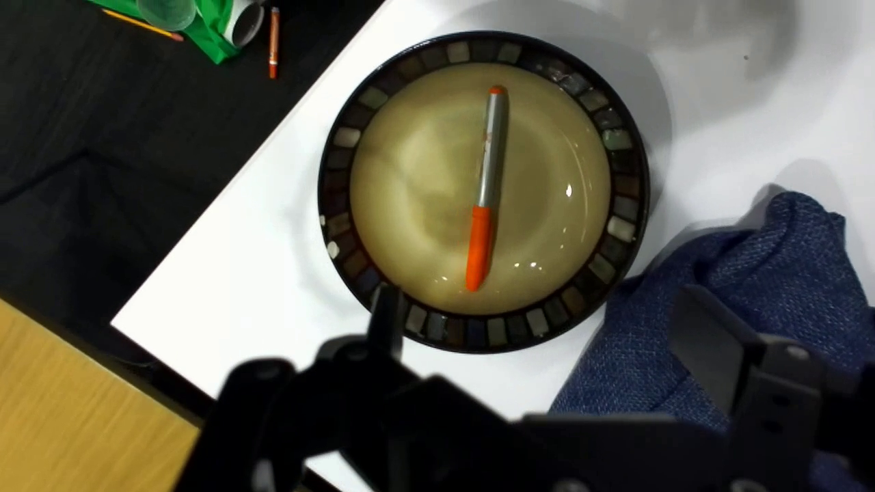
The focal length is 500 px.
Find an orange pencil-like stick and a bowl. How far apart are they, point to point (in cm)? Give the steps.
Orange pencil-like stick: pixel (496, 106), depth ≈ 32.3 cm
Bowl: pixel (399, 169), depth ≈ 33.7 cm
Difference in the image plane ≈ 7.4 cm
Depth difference = 33.7 - 32.3 = 1.4 cm
Total distance = sqrt(difference in the image plane^2 + depth difference^2) = sqrt(7.4^2 + 1.4^2) = 7.5 cm
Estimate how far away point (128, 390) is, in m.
0.413
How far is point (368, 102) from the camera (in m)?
0.282
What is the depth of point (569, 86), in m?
0.297
